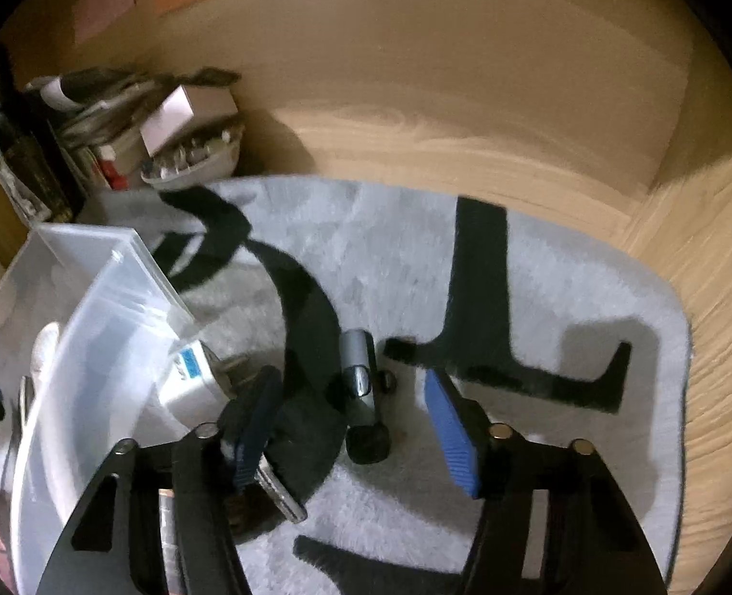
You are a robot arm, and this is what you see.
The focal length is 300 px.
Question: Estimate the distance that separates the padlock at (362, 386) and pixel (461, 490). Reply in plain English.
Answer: That's roughly 7.2 cm.

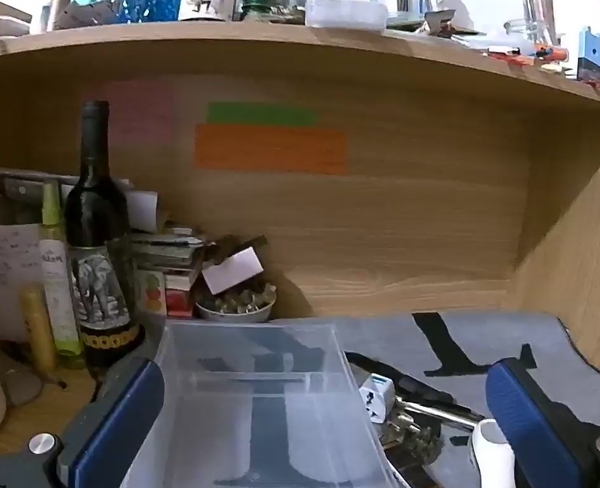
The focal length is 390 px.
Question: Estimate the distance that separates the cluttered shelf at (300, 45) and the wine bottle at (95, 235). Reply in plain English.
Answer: That's roughly 25.2 cm.

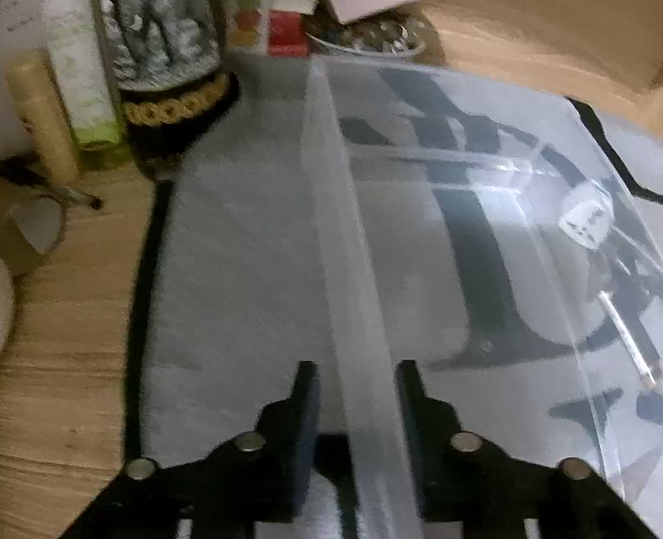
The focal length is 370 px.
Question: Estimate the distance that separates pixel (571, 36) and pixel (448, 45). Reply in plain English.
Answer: That's roughly 17.1 cm.

